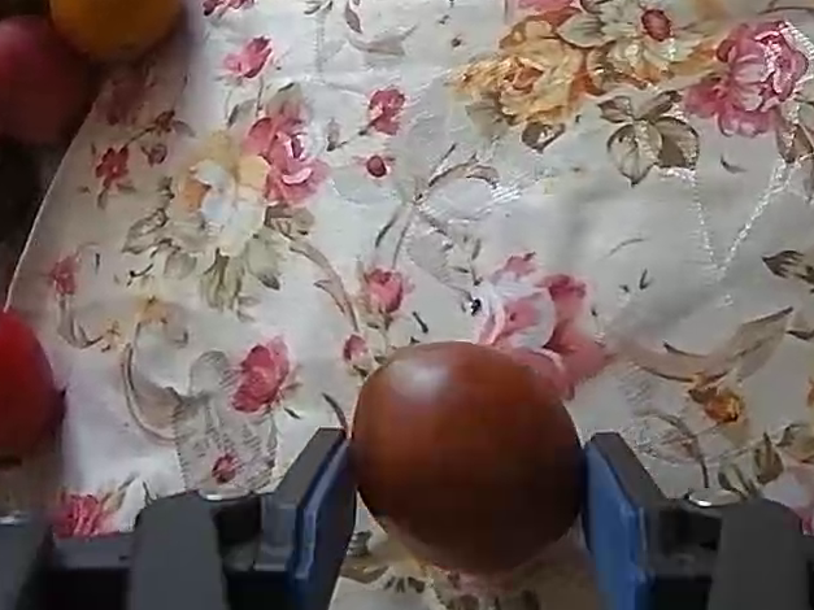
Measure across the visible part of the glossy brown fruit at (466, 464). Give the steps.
Physical span ≈ 3.3 cm
Edges: (466, 343), (466, 573)
Apparent span = 573 - 343 = 230 px
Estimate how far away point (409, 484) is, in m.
0.13
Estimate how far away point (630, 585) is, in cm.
9.4
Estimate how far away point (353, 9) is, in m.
0.23
